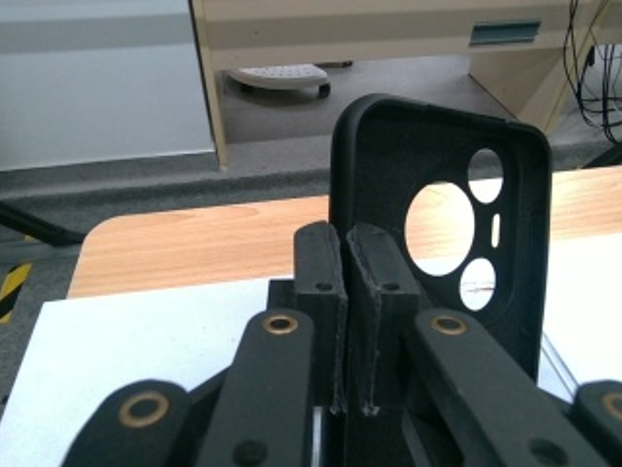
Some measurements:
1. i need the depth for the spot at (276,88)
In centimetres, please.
169.9 cm or so.
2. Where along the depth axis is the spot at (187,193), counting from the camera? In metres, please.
Close to 1.327 m.
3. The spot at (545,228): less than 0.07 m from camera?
no
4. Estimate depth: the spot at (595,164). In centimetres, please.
Close to 131.2 cm.
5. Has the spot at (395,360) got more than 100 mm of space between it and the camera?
no
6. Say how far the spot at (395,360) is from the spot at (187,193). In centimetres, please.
~131.9 cm
